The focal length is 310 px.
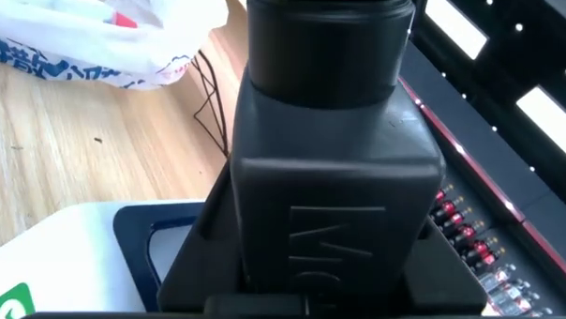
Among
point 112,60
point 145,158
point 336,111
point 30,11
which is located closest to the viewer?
point 336,111

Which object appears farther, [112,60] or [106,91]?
[106,91]

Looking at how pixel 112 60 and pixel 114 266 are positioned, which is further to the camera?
pixel 112 60

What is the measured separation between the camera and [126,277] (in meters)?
0.102

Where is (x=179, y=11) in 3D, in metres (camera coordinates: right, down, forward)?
(-0.114, -0.162, 0.335)

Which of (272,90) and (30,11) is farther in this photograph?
(30,11)

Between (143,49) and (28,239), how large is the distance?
0.181m

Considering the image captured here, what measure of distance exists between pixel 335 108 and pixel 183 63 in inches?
10.30

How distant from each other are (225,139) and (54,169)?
34.3 centimetres

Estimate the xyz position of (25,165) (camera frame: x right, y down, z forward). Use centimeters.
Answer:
(-14.1, 0.3, 16.5)

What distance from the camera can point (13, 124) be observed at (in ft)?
0.575

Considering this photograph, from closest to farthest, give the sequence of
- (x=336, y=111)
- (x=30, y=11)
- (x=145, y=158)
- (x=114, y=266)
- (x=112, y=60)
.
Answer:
(x=336, y=111)
(x=114, y=266)
(x=30, y=11)
(x=112, y=60)
(x=145, y=158)

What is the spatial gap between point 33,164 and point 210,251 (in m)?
0.156

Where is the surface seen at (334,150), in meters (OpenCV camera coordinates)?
(0.009, -0.002, 0.054)

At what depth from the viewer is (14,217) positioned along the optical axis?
143mm

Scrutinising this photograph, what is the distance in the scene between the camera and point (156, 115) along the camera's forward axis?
1.159 ft

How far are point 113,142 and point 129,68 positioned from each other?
0.062 m

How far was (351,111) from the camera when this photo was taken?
0.061 m

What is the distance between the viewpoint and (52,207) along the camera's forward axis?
0.535ft

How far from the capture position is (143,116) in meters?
0.325

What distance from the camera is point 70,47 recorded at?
0.671ft

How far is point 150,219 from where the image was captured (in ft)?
0.412

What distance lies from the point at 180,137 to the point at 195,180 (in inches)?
2.64
